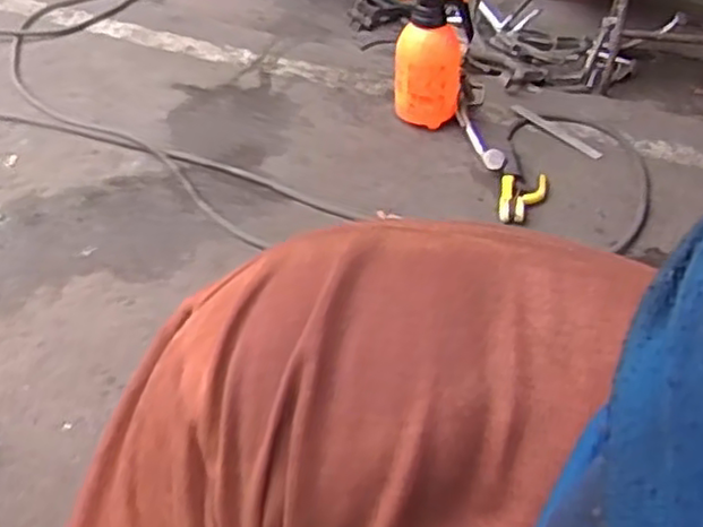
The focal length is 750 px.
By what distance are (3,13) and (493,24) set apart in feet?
4.702

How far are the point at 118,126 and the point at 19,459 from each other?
0.864m

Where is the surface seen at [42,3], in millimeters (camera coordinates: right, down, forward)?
(-920, -774, 2242)

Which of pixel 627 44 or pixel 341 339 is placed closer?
pixel 341 339

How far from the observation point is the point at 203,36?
6.925ft

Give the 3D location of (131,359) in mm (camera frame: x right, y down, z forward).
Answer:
(-345, 150, 1184)

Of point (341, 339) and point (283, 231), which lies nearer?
point (341, 339)

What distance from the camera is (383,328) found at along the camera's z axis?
0.677 ft

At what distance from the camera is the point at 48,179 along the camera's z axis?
1568 millimetres

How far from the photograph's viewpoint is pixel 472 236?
0.224 m

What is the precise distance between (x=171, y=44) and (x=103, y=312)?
1.049 meters

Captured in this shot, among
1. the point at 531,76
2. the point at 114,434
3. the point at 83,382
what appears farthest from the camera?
the point at 531,76

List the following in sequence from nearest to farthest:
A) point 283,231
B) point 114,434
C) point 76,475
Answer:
1. point 114,434
2. point 76,475
3. point 283,231

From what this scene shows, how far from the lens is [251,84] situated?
1.880 m

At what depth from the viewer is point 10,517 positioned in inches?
38.58

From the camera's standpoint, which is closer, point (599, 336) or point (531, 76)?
point (599, 336)

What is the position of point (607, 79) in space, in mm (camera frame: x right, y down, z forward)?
(667, -480, 1964)

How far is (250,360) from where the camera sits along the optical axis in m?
0.212

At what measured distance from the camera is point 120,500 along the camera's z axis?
22.5 centimetres

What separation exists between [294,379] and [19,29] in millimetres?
2223

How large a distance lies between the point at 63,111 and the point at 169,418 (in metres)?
1.702

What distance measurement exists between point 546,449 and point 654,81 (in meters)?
2.020

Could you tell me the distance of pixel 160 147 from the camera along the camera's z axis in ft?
5.357
